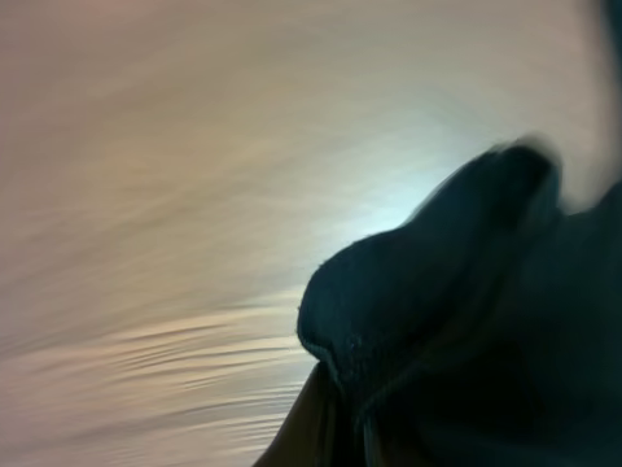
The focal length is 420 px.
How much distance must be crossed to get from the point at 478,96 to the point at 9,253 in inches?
17.18

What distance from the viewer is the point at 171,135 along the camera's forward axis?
38.0 cm

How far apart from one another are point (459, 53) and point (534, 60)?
0.056 metres

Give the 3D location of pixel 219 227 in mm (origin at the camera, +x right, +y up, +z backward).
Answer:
(-75, 5, -356)

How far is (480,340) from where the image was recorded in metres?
0.279

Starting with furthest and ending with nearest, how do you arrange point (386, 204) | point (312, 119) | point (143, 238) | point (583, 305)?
point (143, 238) > point (312, 119) > point (386, 204) > point (583, 305)

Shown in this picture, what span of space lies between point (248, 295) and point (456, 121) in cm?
21.2

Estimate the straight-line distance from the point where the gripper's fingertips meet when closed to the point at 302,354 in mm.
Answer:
237

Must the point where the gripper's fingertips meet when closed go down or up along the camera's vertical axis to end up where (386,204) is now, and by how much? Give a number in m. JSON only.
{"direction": "up", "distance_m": 0.057}

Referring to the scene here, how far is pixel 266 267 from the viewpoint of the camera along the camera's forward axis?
341 mm

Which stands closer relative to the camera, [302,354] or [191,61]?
[302,354]

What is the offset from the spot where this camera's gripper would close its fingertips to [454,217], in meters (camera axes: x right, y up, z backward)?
(0.095, 0.046, -0.201)

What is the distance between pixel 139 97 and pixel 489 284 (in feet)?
1.114

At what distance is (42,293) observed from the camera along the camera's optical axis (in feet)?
1.302

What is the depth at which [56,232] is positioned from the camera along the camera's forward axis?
0.401 m

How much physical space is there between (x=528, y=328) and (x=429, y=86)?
0.194 m

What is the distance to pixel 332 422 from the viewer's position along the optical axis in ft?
0.220

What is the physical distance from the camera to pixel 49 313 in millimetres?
392

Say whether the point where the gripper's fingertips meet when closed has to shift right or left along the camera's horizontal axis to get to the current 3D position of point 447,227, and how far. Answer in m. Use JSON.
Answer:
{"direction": "right", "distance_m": 0.091}

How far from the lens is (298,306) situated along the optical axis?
1.080ft

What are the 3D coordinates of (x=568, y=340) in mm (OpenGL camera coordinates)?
(167, -70, -258)

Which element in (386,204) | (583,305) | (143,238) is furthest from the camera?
(143,238)

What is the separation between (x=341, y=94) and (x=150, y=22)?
0.200 meters

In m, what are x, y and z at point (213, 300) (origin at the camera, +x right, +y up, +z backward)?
(-0.079, -0.054, -0.350)

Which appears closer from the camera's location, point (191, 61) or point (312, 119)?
point (312, 119)

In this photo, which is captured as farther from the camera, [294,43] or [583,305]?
[294,43]

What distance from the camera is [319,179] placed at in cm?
33.7
